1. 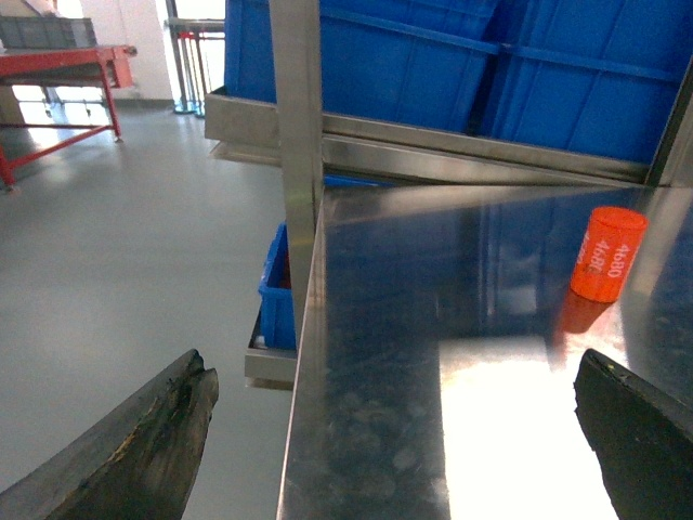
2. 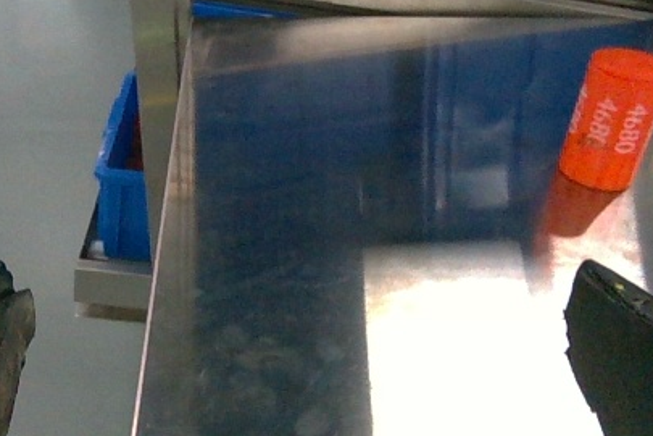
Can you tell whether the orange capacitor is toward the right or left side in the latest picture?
right
